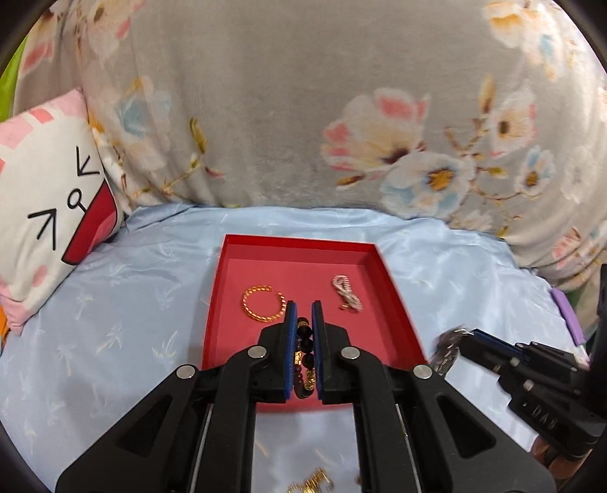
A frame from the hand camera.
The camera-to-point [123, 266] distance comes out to 294 mm.
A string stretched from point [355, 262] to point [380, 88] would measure 297 mm.
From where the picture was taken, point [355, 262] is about 396 mm away.
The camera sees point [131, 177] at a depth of 381 mm.
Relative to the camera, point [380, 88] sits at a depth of 291 mm.
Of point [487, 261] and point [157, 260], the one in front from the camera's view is point [157, 260].
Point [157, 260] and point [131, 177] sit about 226 mm from each other.
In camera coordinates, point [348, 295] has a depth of 330 mm.
